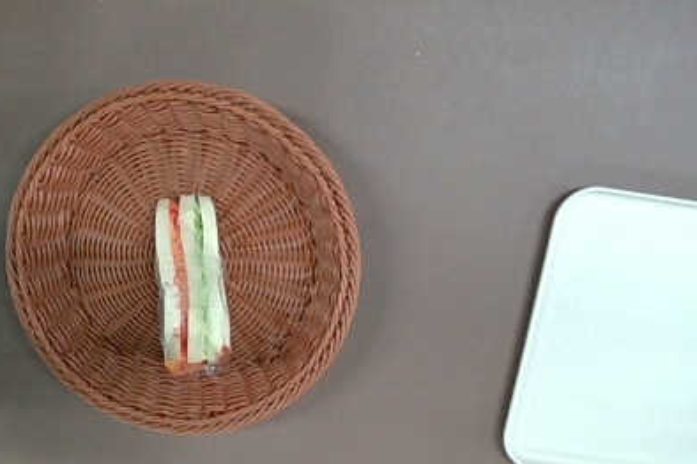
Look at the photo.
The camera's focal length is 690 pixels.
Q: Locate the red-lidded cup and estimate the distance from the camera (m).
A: I don't see any red-lidded cup in this image.
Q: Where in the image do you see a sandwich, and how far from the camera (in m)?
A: (191, 284), 0.534 metres
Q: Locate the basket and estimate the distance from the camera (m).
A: (75, 209), 0.598 metres
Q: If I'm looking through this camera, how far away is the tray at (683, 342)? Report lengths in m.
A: approx. 0.614 metres
